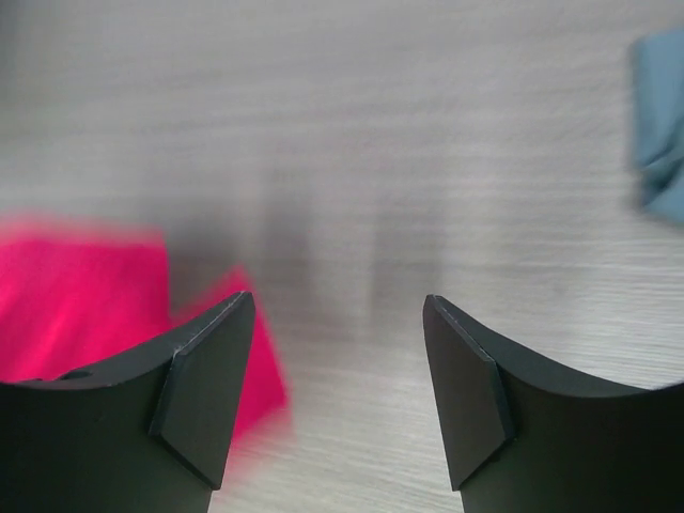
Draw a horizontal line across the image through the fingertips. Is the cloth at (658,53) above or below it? above
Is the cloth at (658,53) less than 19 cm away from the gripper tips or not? no
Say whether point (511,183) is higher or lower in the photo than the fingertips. higher
